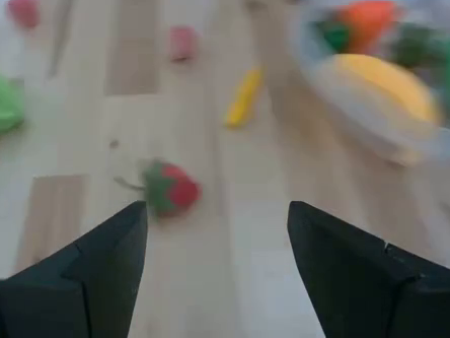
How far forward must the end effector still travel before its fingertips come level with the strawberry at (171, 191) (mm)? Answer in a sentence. Counting only the direction the gripper points, the strawberry at (171, 191) is ahead of the jaw tips by 80 millimeters.
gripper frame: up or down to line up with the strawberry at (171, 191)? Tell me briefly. Shift down.
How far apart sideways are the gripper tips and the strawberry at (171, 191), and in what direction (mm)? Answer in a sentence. The off-center distance of the strawberry at (171, 191) from the gripper centerline is 20 millimeters to the left.
